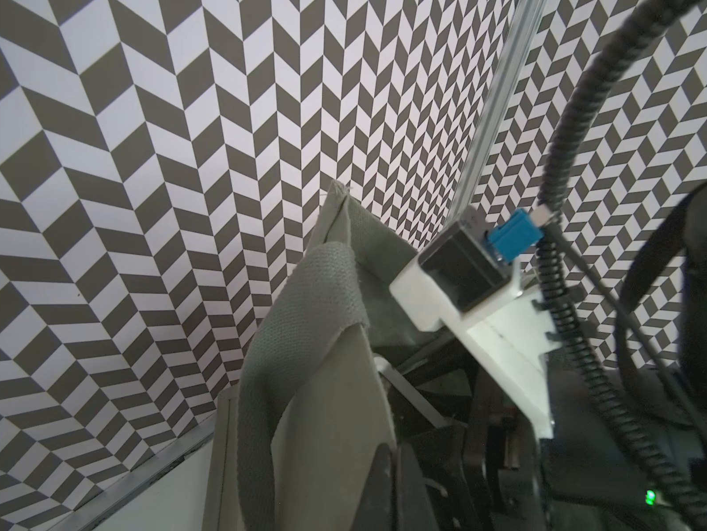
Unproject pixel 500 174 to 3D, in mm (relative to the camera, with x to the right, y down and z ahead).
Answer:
(301, -171, 590)

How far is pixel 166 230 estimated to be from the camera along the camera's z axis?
261 mm

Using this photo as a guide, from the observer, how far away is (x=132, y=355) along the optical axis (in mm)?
293

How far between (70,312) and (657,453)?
0.35 metres

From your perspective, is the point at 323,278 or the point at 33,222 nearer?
the point at 323,278

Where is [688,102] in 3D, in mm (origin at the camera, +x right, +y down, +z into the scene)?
(460, -212, 386)

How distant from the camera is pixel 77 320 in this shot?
0.25 metres

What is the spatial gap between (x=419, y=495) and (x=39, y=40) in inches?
10.17

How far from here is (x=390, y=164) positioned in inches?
17.16

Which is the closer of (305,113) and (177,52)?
(177,52)

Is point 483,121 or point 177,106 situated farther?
point 483,121

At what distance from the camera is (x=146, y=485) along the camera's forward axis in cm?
35.4

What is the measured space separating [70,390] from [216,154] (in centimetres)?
22.6

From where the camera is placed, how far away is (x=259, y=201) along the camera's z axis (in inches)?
12.22

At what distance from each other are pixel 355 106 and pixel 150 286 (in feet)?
0.88

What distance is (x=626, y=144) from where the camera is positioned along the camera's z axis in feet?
1.46

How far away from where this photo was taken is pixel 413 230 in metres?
0.59
